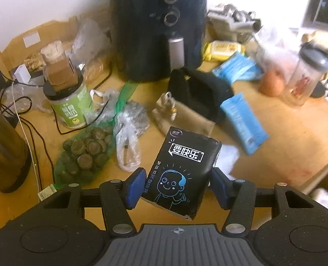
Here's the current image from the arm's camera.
The vector from the table at (295,142) to the black tissue pack at (182,174) has a length of 376 mm.
In this image, the depth of the black tissue pack at (182,174) is roughly 142 mm.
Measured from the camera, the table at (295,142) is 374 mm away.
Between the spot at pixel (44,195) and the spot at pixel (150,143), the one closer to the camera is the spot at pixel (44,195).
The spot at pixel (80,31) appears at a camera distance of 510 mm.
